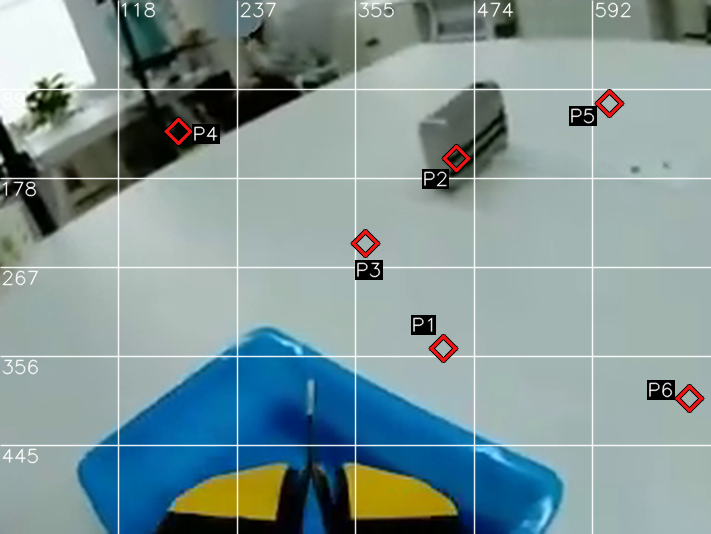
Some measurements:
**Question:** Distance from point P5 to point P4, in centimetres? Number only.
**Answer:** 213.3

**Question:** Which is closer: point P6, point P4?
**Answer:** point P6

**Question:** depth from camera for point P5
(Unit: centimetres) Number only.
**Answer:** 50.7

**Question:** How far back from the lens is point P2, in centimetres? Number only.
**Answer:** 40.8

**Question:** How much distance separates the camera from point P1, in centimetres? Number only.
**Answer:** 27.2

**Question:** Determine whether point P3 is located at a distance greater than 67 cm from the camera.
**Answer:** No

